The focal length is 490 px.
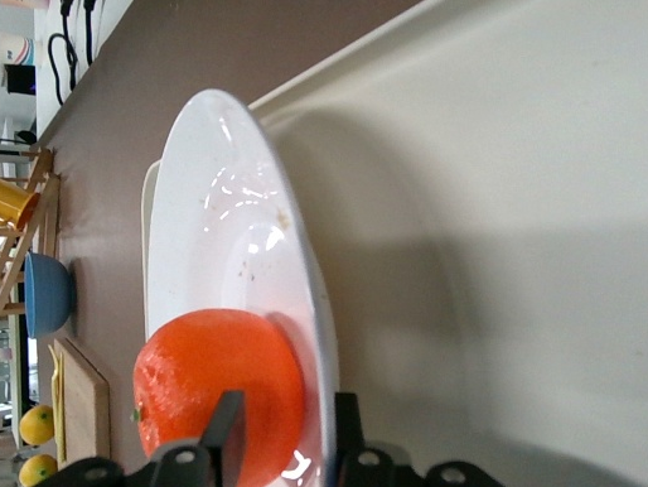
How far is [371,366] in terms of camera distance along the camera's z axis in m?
0.185

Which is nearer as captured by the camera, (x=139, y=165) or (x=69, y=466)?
(x=69, y=466)

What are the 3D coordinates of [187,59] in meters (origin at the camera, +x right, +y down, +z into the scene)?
(-0.095, -0.128, 0.339)

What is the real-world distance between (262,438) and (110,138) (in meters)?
0.449

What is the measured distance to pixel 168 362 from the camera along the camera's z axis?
0.584 feet

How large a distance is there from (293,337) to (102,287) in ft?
1.459

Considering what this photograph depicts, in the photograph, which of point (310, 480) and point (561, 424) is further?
point (310, 480)

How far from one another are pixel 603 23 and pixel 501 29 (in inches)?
1.14

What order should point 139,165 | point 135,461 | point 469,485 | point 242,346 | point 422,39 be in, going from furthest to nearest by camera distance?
point 135,461, point 139,165, point 242,346, point 422,39, point 469,485

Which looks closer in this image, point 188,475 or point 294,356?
point 188,475

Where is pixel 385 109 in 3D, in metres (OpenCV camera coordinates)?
(0.022, -0.049, 0.177)

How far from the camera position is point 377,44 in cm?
17.6

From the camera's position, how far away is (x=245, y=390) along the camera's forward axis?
17.5cm

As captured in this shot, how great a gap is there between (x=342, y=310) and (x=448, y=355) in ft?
0.182

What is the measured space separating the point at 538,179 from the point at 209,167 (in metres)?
0.171

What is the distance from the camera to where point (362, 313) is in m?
0.188

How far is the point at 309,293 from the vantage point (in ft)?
0.455

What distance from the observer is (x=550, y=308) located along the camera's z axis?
12.6 centimetres

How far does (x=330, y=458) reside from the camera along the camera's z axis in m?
0.122

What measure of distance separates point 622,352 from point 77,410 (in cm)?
68.4

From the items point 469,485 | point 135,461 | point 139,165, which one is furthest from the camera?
point 135,461

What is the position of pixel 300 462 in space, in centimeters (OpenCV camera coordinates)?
(-0.9, 8.7, 19.3)

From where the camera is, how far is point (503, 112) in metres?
0.137
